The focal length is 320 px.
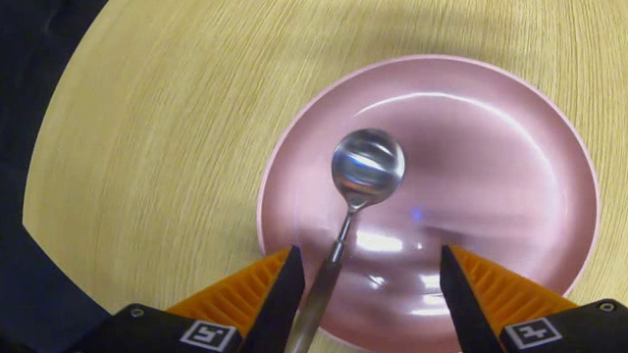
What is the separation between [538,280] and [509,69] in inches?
7.17

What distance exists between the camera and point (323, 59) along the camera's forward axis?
23.7cm

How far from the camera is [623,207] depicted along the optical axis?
161mm

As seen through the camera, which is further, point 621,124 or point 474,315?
point 621,124

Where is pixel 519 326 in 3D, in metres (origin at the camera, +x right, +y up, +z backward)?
(0.055, -0.054, -0.070)

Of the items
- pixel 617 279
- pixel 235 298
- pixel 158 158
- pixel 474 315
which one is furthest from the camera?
pixel 158 158

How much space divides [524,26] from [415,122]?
0.147 metres

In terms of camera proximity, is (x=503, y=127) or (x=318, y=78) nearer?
(x=503, y=127)

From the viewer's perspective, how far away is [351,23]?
238mm

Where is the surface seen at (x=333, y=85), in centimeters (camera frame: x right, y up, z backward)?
(1.1, 6.4, -19.0)

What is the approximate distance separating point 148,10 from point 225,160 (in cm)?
25.5

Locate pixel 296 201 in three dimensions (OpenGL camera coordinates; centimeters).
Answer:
(-1.1, -1.9, -20.9)

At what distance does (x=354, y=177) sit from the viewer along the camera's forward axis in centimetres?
19.8

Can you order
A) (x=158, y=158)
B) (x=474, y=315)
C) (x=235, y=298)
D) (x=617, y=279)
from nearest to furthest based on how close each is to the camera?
1. (x=474, y=315)
2. (x=235, y=298)
3. (x=617, y=279)
4. (x=158, y=158)

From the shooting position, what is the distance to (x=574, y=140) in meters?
0.153

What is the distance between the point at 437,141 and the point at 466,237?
0.076 m

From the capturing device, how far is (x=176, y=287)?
0.802ft

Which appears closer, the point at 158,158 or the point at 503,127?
the point at 503,127

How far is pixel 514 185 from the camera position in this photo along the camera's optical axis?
18.1 centimetres

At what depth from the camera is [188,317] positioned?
0.316 feet

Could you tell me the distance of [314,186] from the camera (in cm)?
20.9

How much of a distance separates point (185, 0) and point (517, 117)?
13.97 inches

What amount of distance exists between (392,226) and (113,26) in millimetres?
421
